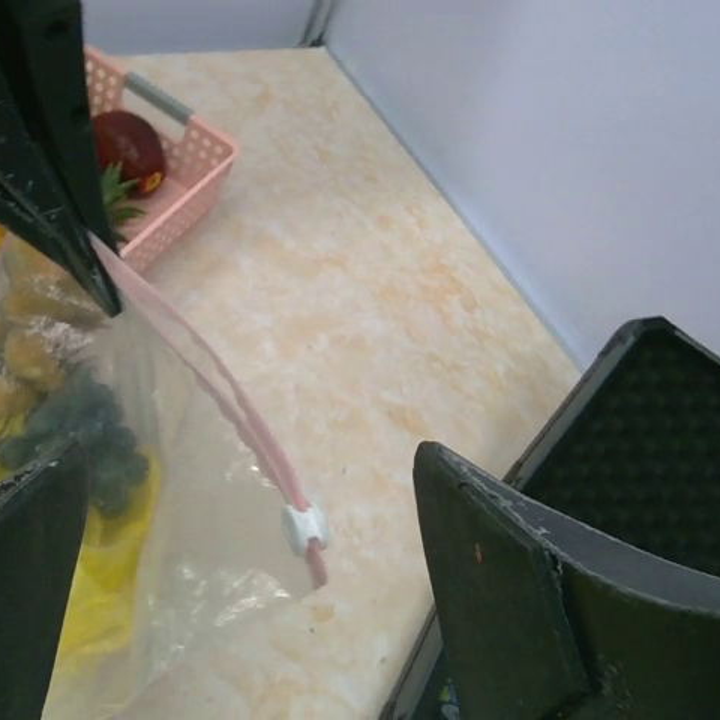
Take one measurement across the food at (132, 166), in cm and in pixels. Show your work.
Actual span ≈ 8.8 cm
Endpoints: (123, 110), (137, 197)
Span in the image = √((137 - 123)² + (197 - 110)²) = 88 px
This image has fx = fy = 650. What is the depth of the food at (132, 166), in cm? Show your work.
Distance from the camera = focal length · actual span / span in the image = 650 · 8.8 / 88 = 65.0 cm
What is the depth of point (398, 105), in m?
0.90
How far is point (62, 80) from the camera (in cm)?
20.3
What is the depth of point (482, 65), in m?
0.77
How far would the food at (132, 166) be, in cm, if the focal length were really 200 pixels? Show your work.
Distance from the camera = focal length · actual span / span in the image = 200 · 8.8 / 88 = 20.0 cm
